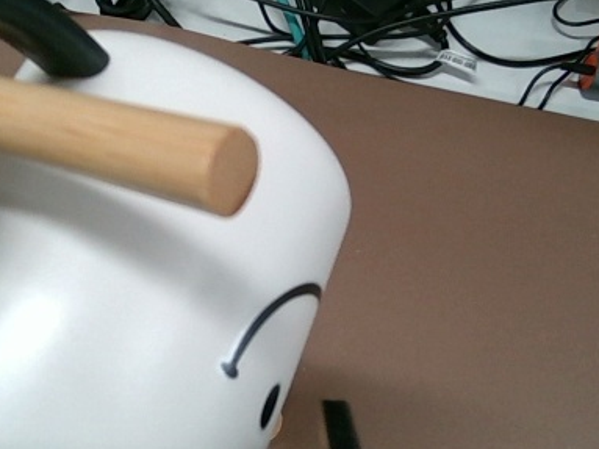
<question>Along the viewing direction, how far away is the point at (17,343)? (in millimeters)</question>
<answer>91 millimeters</answer>
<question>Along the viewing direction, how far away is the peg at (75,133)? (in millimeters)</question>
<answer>65 millimeters</answer>
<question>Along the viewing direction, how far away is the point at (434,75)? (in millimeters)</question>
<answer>497 millimeters</answer>
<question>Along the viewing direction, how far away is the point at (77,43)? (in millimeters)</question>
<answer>102 millimeters</answer>
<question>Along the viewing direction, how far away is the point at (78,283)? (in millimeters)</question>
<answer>95 millimeters</answer>
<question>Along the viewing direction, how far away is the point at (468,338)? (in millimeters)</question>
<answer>401 millimeters</answer>
